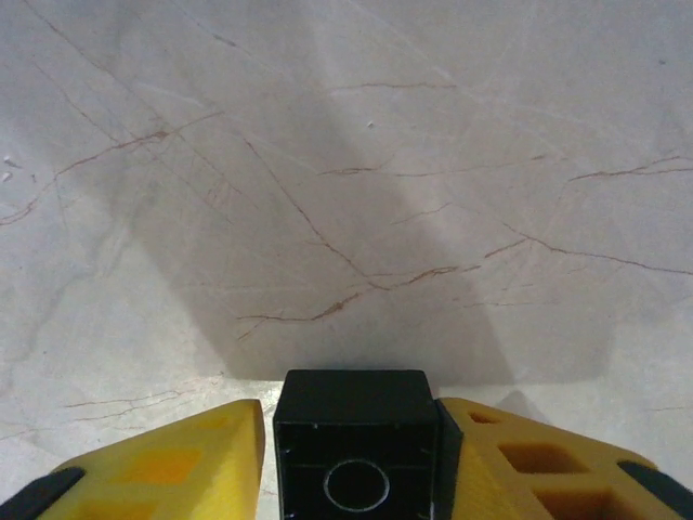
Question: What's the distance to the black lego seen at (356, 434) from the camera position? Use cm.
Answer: Around 8.2 cm.

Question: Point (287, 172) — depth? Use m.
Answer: Around 0.092 m.

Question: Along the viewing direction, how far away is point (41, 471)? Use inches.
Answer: Around 4.5 in.

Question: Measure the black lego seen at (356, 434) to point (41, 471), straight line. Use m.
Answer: Around 0.094 m.

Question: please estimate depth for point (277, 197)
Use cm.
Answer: Around 9.3 cm.

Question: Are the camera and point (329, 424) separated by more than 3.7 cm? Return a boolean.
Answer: True

